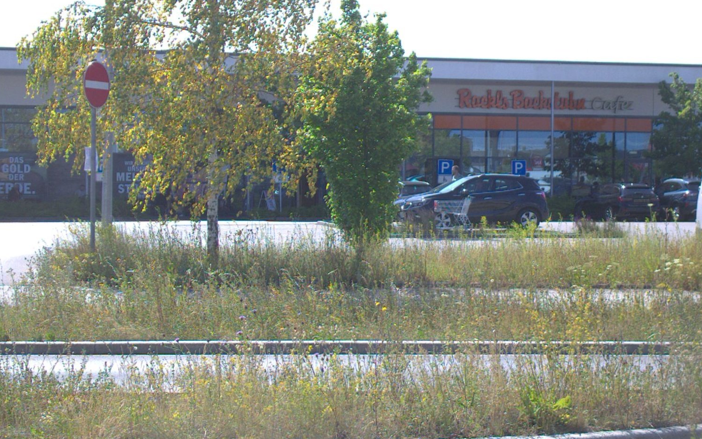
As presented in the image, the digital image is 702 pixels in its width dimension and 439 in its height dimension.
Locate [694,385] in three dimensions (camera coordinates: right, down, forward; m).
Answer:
(1.88, 0.90, 8.84)

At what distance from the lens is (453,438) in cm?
842

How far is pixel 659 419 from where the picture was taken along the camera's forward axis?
890 cm

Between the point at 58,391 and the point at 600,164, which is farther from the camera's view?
the point at 600,164

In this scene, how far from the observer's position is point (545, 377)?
29.4 ft

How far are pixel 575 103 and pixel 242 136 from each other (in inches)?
2033

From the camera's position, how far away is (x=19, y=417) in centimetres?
849

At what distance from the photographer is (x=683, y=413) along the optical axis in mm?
8804

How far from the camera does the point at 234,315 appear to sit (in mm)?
15351

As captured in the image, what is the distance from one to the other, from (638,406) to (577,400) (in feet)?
1.73

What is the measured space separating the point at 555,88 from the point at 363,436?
2516 inches

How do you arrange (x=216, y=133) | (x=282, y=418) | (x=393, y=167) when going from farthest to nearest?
(x=393, y=167)
(x=216, y=133)
(x=282, y=418)

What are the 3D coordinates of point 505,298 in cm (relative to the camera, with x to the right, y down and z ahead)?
(157, 80, 1645)

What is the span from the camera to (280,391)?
29.5 ft

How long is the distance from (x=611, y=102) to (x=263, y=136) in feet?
172

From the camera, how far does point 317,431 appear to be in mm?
8286

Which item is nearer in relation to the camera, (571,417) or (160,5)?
(571,417)

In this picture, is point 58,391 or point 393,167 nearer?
point 58,391

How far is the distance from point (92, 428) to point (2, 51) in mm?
55281

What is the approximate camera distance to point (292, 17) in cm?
2113

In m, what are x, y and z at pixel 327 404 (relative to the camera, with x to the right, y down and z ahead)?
(-0.12, 0.96, 8.42)

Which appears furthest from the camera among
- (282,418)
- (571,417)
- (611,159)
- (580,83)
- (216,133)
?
(611,159)

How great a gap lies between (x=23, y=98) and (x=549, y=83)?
22.8m
